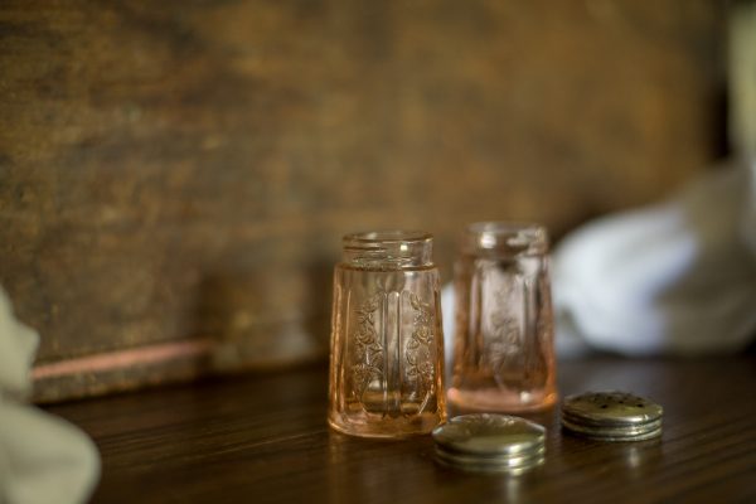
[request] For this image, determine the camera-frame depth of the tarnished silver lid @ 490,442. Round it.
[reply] Approx. 18 inches
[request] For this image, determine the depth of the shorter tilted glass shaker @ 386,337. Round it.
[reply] Approx. 20 inches
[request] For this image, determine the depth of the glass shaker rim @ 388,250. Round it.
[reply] Approx. 20 inches
